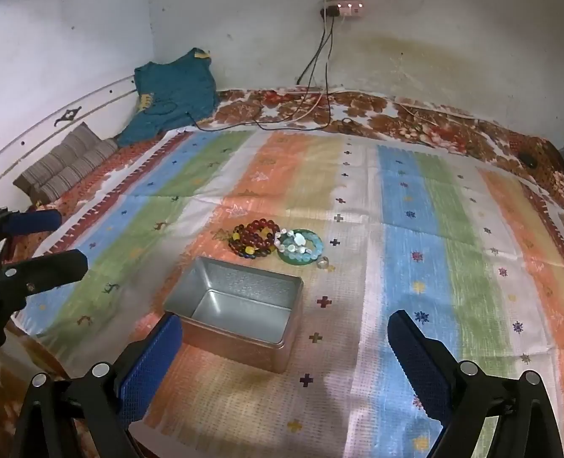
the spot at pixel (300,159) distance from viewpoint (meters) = 0.634
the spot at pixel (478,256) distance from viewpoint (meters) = 0.373
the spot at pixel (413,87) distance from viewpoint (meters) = 0.850
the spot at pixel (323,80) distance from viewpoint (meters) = 0.970
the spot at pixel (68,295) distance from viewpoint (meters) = 0.326
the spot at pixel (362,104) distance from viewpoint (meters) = 0.892
